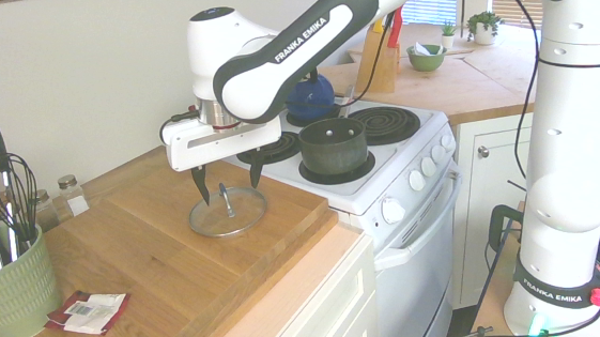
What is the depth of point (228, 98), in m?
0.57
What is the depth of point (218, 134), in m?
0.73
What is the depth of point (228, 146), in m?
0.75
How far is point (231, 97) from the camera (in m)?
0.57
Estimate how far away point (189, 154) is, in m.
0.71
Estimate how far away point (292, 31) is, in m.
0.54
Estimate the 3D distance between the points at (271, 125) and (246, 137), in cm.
4.9
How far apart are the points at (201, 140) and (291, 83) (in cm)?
23.9
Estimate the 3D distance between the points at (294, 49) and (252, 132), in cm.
26.4
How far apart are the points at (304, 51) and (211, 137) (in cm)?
27.2
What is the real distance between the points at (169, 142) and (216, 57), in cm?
16.5
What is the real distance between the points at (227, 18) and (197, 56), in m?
0.07
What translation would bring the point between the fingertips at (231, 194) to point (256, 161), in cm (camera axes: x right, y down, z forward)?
4.9, -6.4, -1.4
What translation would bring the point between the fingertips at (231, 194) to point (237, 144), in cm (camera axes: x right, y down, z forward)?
2.5, -9.8, -6.0
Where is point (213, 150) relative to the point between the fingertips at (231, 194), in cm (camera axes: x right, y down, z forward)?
-1.1, -9.1, -8.3
